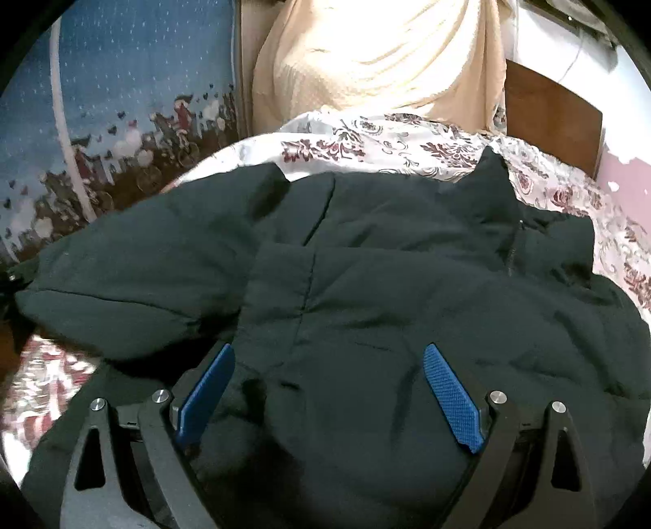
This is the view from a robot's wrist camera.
How far is the point at (387, 214) from the point at (176, 96) (centimeters)? Answer: 80.0
camera to the point at (176, 96) distance pls
(Unit: centimeters) Answer: 53.3
In this image, is the point at (183, 167) over 100 centimetres away from the camera? (yes/no) Answer: no
What's the distance between the point at (487, 221) and the point at (229, 239) (centimeters)? Answer: 24.8
Estimate how far from the lens the point at (401, 204) is. (Unit: centimeters) Answer: 22.5
What depth does the camera see the point at (487, 221) at (centimeters)? Answer: 21.6
